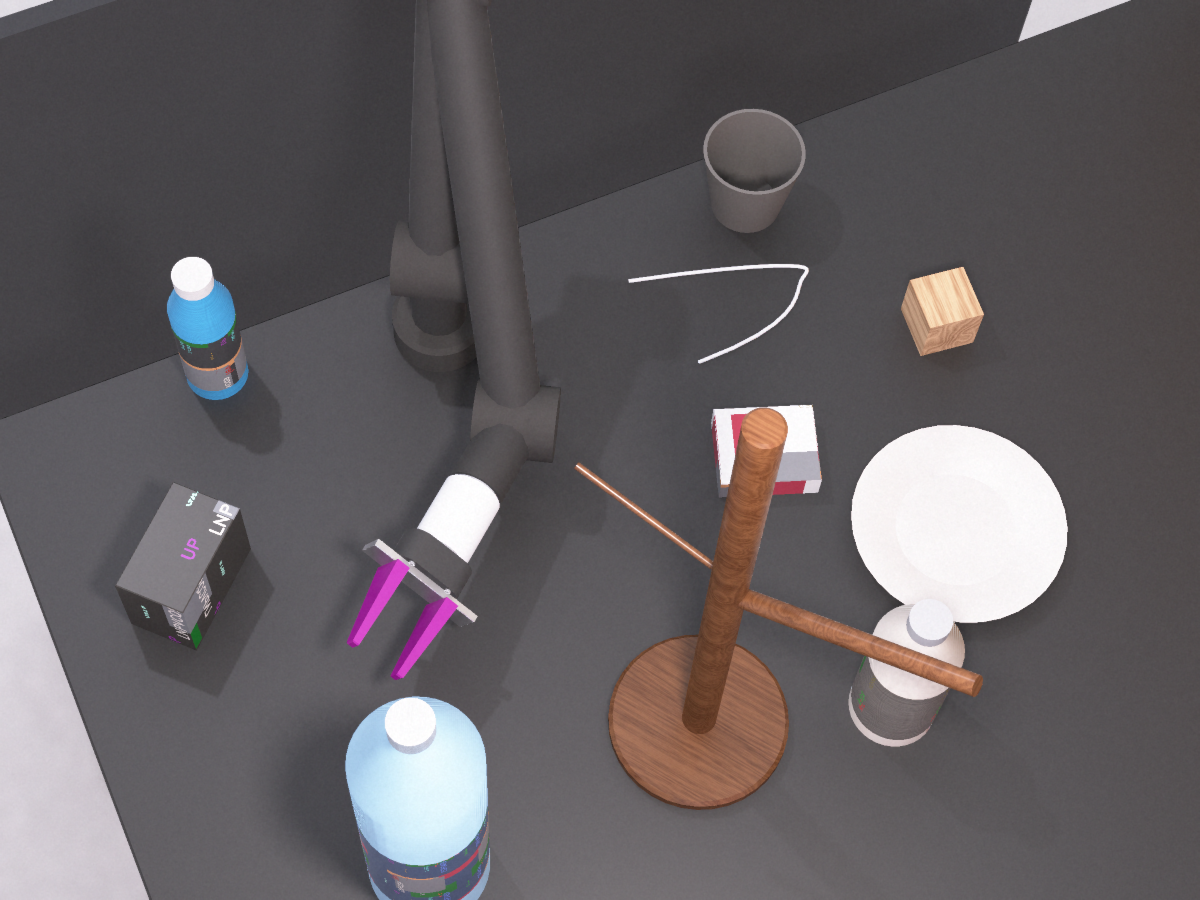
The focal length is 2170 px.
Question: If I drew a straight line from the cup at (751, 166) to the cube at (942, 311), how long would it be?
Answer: 0.22 metres

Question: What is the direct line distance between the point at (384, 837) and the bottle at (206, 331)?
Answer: 0.45 metres

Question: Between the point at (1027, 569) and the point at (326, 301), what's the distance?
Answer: 0.60 metres

